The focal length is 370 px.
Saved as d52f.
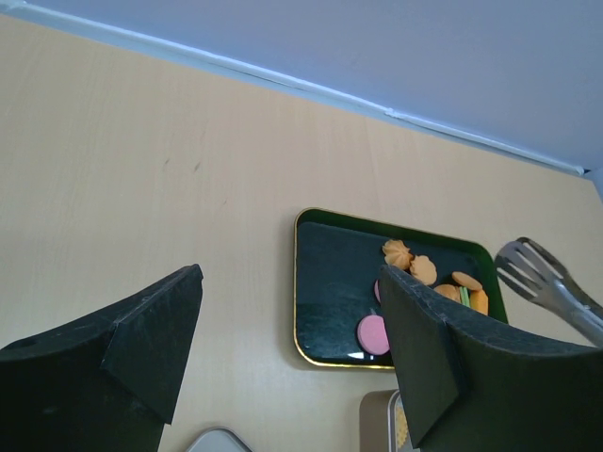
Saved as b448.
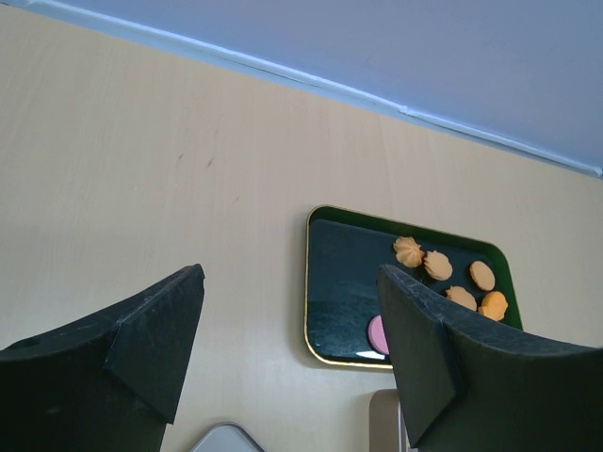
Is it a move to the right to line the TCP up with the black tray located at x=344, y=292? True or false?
True

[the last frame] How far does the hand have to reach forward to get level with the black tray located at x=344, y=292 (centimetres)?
13.1 cm

